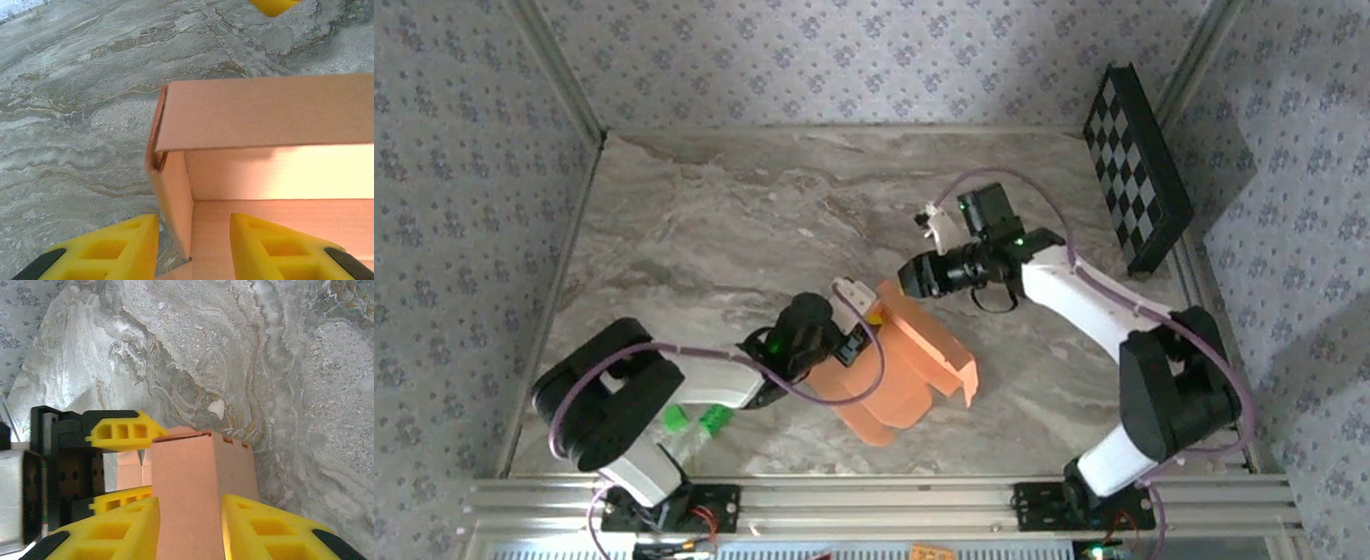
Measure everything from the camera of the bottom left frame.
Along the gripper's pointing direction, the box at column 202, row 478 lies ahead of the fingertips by 0.031 meters.
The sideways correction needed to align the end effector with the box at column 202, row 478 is 0.007 meters right.
